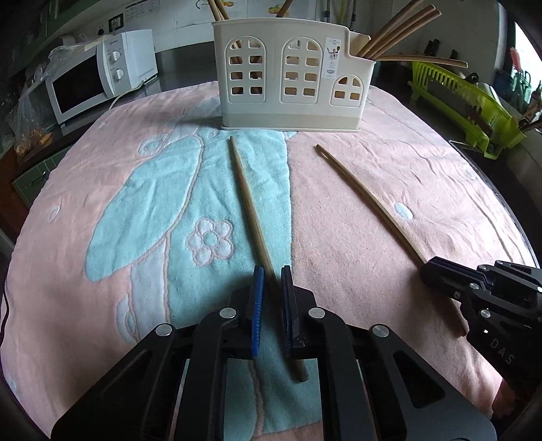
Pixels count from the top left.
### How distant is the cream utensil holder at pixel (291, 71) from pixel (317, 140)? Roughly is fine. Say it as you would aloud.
Three inches.

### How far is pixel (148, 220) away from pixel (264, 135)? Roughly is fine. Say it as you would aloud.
Six inches.

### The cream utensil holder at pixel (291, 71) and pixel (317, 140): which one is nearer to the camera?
The cream utensil holder at pixel (291, 71).

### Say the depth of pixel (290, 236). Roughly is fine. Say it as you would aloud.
Six inches.

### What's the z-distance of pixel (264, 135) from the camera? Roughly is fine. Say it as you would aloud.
Nine inches.

